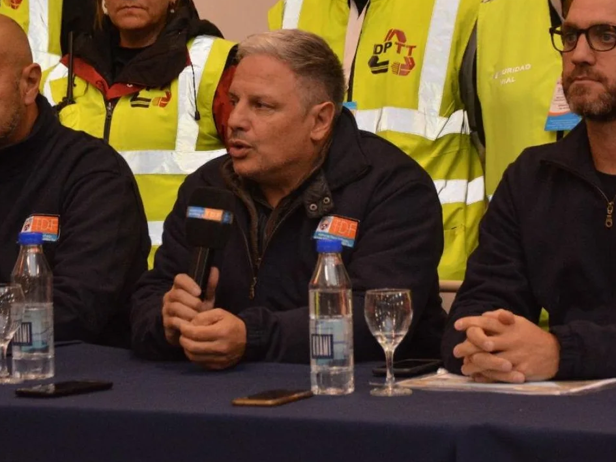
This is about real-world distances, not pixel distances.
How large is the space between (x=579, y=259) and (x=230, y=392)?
1295 millimetres

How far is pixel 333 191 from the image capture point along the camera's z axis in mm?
5801

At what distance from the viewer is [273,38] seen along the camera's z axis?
5939 millimetres

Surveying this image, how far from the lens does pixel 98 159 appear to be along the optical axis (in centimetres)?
642

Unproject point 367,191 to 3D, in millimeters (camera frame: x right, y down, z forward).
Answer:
(162, -108, 5745)

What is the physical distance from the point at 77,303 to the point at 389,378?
1.65 metres

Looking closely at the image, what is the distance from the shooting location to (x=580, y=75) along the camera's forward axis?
5.39 meters

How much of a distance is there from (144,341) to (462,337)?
34.8 inches

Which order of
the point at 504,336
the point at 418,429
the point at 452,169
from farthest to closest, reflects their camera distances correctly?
the point at 452,169
the point at 504,336
the point at 418,429

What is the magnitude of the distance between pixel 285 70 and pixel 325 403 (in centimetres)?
198

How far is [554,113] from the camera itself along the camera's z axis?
689cm

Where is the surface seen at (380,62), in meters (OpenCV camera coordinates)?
(0.27, -0.64, 7.97)

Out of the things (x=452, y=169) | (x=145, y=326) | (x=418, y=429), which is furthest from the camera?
(x=452, y=169)

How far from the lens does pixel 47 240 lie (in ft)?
19.9

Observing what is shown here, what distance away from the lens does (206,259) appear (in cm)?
497

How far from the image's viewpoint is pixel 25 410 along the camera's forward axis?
4.12 meters

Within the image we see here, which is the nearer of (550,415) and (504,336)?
(550,415)

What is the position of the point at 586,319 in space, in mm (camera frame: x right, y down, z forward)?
(691, 220, 5243)

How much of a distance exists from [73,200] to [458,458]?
2894 mm

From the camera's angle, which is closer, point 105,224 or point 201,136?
point 105,224

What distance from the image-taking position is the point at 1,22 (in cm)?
658

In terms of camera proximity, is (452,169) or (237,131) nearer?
(237,131)

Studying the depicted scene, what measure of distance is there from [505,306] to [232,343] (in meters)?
0.80
